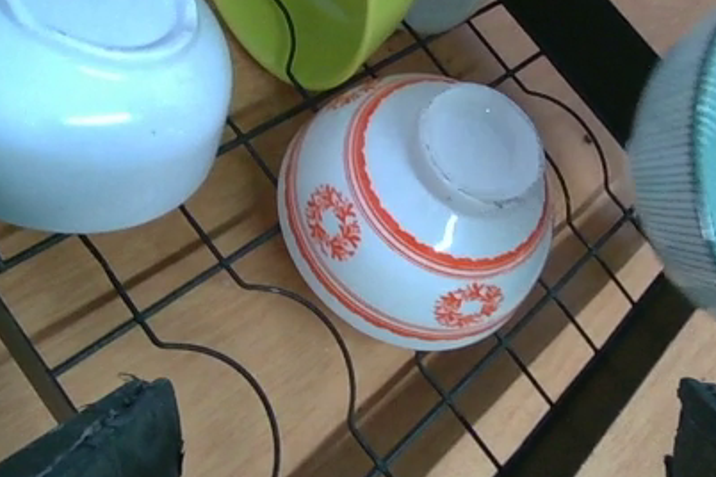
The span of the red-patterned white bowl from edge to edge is 98 millimeters.
